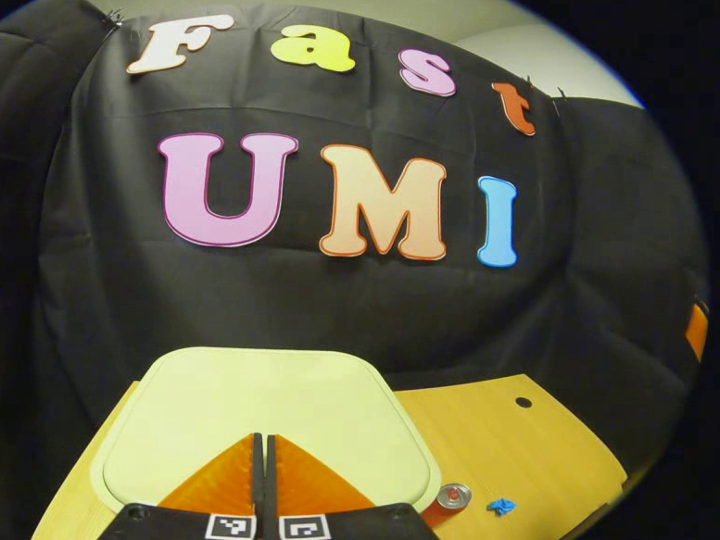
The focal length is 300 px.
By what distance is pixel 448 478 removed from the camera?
1.212 feet

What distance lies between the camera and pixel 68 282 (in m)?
0.437

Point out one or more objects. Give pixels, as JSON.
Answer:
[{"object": "bin lid", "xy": [269, 405]}]

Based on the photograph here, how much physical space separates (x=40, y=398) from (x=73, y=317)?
28.7 cm

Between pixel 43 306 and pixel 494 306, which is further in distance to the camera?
pixel 494 306

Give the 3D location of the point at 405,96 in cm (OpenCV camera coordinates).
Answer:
(16.7, -52.2, 65.7)

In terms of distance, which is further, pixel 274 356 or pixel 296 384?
pixel 274 356

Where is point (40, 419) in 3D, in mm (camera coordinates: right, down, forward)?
(-763, 428, 291)

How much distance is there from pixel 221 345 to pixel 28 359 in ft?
1.717

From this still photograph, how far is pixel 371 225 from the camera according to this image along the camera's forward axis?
65.8cm

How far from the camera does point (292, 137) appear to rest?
57.1cm

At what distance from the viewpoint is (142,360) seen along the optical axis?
1.845 feet

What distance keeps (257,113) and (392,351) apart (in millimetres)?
741

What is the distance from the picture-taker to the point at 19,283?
29.8 cm

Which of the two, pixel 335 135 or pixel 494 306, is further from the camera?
pixel 494 306

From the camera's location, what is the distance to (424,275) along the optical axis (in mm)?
724

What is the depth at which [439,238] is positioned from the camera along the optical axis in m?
0.723

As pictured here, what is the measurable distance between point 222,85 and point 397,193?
0.500 meters
